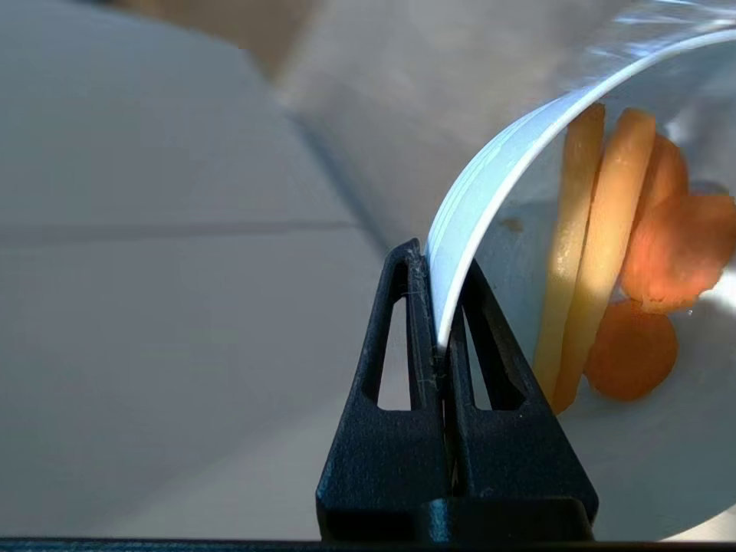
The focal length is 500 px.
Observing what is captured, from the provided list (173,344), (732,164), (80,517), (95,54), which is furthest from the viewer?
(95,54)

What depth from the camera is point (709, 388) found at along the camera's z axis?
187mm

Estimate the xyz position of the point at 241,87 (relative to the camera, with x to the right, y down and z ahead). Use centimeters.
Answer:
(-17.4, -26.1, 70.5)

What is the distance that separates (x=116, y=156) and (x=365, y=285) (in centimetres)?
28.3

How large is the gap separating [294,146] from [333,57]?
5.63 inches

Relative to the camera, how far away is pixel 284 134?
0.694m

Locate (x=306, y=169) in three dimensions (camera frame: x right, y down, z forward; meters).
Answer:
(-0.081, -0.140, 0.672)

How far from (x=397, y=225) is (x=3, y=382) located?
0.457 metres

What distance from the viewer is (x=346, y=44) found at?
70.2 cm

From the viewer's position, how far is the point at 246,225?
52.8cm

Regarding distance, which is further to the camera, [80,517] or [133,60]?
[133,60]

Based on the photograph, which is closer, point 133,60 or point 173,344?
point 173,344

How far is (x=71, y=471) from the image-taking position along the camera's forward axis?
11.62 inches

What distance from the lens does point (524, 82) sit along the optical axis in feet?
1.749

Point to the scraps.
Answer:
[604,252]

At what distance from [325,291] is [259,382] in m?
0.149

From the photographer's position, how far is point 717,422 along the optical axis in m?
0.178

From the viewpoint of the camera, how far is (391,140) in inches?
25.99
